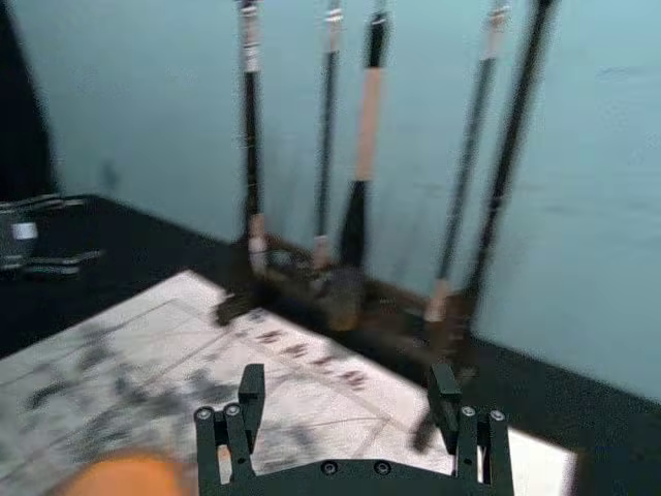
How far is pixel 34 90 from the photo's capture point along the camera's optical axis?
2.724 ft

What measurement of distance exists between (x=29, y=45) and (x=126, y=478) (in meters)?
0.890

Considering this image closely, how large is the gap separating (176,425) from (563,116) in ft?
1.387

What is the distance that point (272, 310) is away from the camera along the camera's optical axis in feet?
1.603

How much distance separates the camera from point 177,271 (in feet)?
1.839

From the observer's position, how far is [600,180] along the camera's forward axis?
35.0 centimetres

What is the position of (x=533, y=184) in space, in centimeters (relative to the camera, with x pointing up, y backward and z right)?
(6.0, -38.1, 19.3)

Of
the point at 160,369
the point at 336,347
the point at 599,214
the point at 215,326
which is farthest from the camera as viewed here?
the point at 215,326

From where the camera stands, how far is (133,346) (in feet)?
1.385

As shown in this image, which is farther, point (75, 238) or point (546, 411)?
point (75, 238)

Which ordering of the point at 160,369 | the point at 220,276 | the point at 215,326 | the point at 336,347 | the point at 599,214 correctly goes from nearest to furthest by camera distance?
the point at 599,214
the point at 160,369
the point at 336,347
the point at 215,326
the point at 220,276

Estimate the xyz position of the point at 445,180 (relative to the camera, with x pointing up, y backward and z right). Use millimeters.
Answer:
(71, -426, 123)

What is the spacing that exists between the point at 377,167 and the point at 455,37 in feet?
0.495

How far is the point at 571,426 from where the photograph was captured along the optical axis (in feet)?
1.147

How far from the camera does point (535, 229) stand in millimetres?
393

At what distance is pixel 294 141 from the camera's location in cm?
51.7

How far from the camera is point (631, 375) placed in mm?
389

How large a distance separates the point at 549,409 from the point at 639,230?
0.176 metres

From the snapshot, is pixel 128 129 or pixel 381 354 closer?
pixel 381 354

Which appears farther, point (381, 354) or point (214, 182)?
point (214, 182)

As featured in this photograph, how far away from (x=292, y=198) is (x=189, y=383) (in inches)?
10.70

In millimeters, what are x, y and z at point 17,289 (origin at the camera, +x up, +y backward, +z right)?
(-52, -500, -386)

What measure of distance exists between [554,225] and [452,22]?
213 mm
